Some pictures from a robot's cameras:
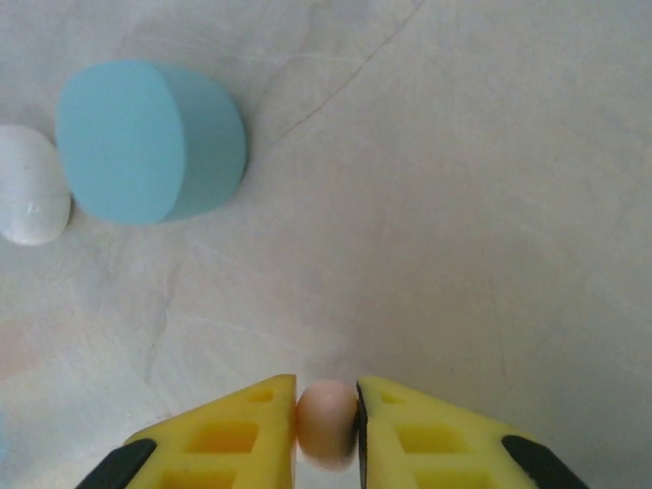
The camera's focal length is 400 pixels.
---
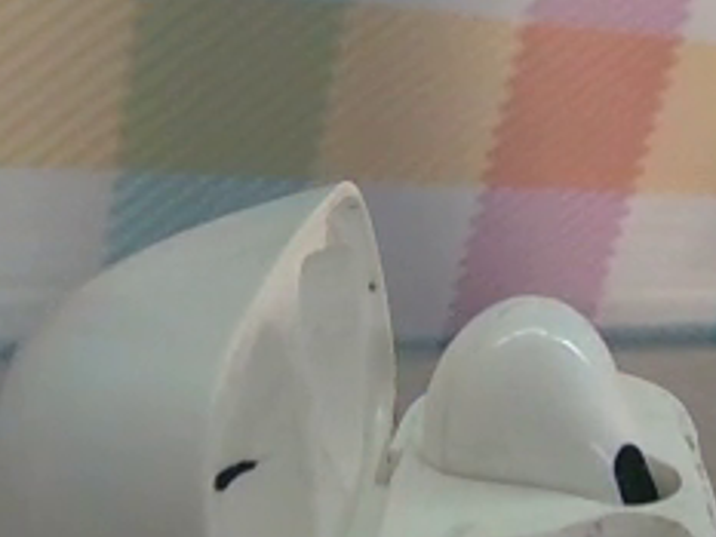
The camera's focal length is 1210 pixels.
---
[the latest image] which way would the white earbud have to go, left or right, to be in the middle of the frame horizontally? Left.
